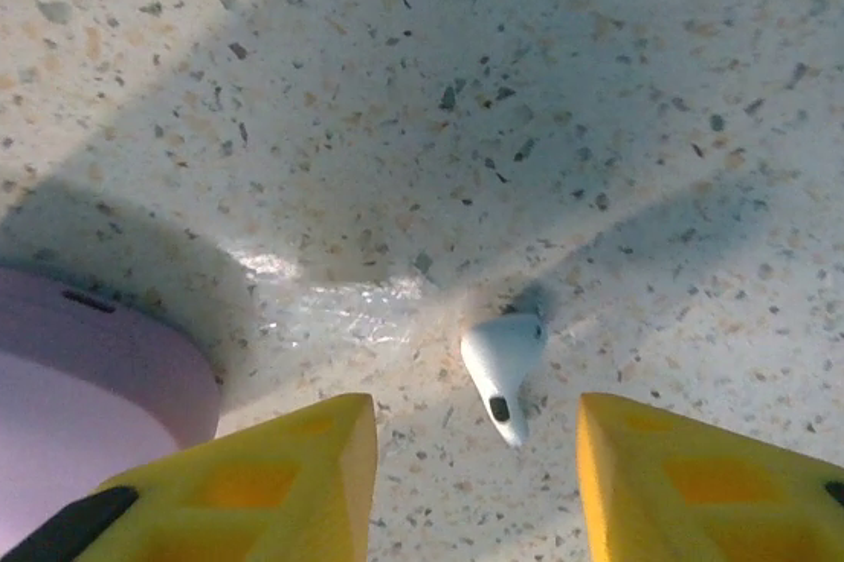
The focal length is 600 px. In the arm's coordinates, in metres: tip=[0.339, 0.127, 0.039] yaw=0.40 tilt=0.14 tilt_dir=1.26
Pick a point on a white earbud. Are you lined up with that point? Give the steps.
White earbud: at (499, 368)
Where the gripper would land: (466, 354)
Offset right in the image: about 0.006 m
Offset up in the image: about -0.001 m
Image right, in the arm's axes = (cos(yaw), sin(yaw)) = (cos(0.40), sin(0.40)) = (0.921, 0.389)
Image up, in the arm's axes = (-sin(yaw), cos(yaw)) = (-0.389, 0.921)
Move = offset right * image right + offset up * image up = 0.006 * (0.921, 0.389) + (-0.001) * (-0.389, 0.921) = (0.006, 0.001) m
New position = tip + move = (0.339, 0.127) + (0.006, 0.001) = (0.345, 0.128) m
Distance to move = sqrt(0.006^2 + 0.001^2) = 0.006 m
Lined up (within 0.02 m)? 0.006 < 0.02, so yes
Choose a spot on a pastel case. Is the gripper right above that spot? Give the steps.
Pastel case: at (69, 396)
Where the gripper would land: (466, 354)
Offset right in the image: about -0.060 m
Offset up in the image: about 0.008 m, ignoring height (the point only appears below the landing spot because of the viewpoint)
Image right, in the arm's axes = (cos(yaw), sin(yaw)) = (cos(0.40), sin(0.40)) = (0.921, 0.389)
Image up, in the arm's axes = (-sin(yaw), cos(yaw)) = (-0.389, 0.921)
Move = offset right * image right + offset up * image up = -0.060 * (0.921, 0.389) + 0.008 * (-0.389, 0.921) = (-0.058, -0.016) m
New position = tip + move = (0.339, 0.127) + (-0.058, -0.016) = (0.281, 0.111) m
Distance to move = sqrt((-0.058)^2 + (-0.016)^2) = 0.060 m
Lined up (within 0.02 m)? 0.060 >= 0.02, so no
